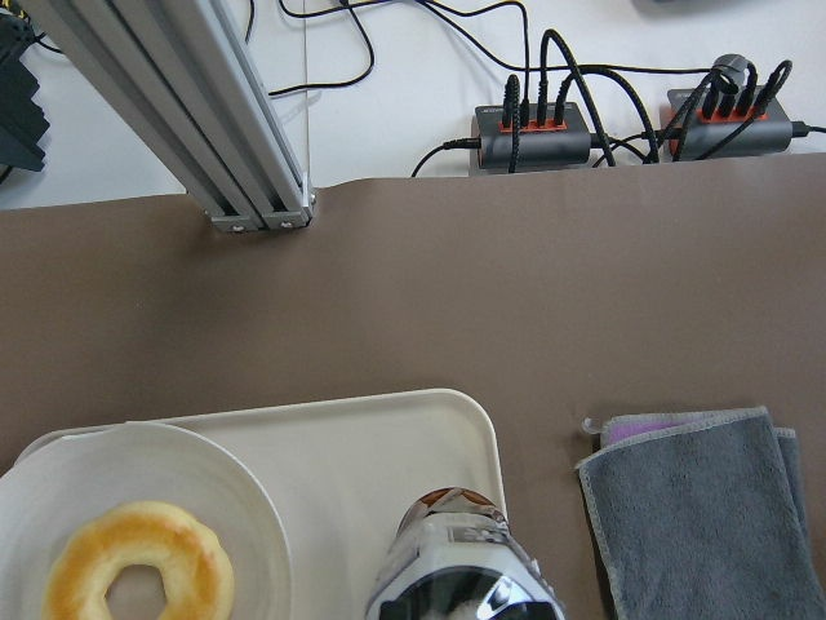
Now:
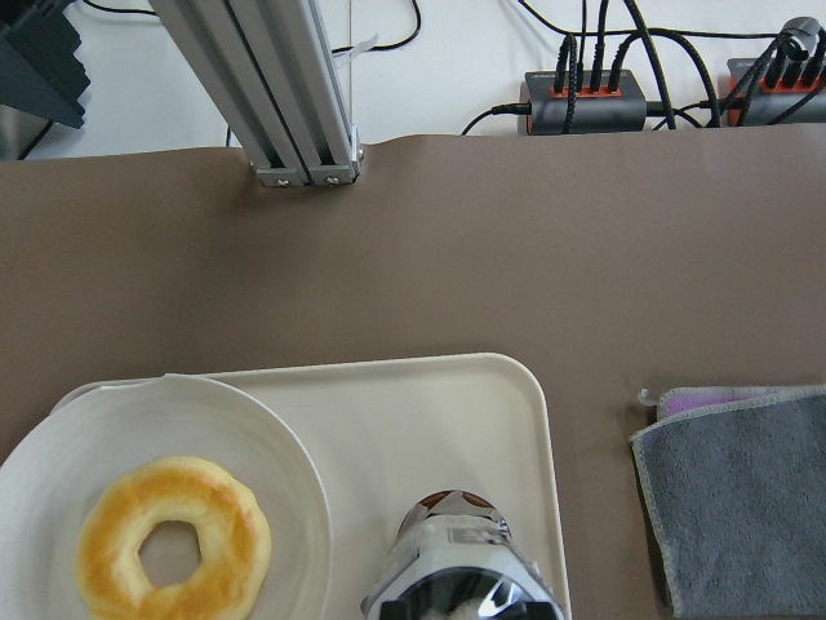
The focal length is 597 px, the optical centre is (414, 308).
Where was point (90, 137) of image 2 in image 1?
[51, 180]
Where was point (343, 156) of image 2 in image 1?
[294, 204]
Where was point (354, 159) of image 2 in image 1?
[305, 205]
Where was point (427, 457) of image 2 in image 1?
[384, 492]
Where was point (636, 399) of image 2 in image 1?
[581, 428]
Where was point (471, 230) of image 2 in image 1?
[422, 269]
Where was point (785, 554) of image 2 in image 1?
[723, 571]
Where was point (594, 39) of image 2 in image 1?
[537, 75]
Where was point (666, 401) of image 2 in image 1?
[609, 429]
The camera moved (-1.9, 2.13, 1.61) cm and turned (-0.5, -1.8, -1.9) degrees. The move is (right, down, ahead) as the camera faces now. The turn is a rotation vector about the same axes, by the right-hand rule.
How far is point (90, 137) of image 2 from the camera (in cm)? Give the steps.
In image 1: (51, 180)
Lens distortion: small
Corrected for the turn = (51, 180) rotated by (0.5, 1.8, 1.9) degrees = (80, 165)
Shift in y = 165 − 137 = 28 px
Pixels from centre = 165 − 308 = -143 px
Depth = (focal length × move down − pixels from centre × move ahead) / shift = (597 × 2.13 − (-143) × 1.61) / 28 = (1271.61 − (-230.23)) / 28 = 1501.84 / 28 = 53.6 cm
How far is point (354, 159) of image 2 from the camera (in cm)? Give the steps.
In image 1: (305, 205)
Lens distortion: small
Corrected for the turn = (305, 205) rotated by (0.5, 1.8, 1.9) degrees = (328, 197)
Shift in y = 197 − 159 = 38 px
Pixels from centre = 197 − 308 = -111 px
Depth = (focal length × move down − pixels from centre × move ahead) / shift = (597 × 2.13 − (-111) × 1.61) / 38 = (1271.61 − (-178.71)) / 38 = 1450.32 / 38 = 38.2 cm
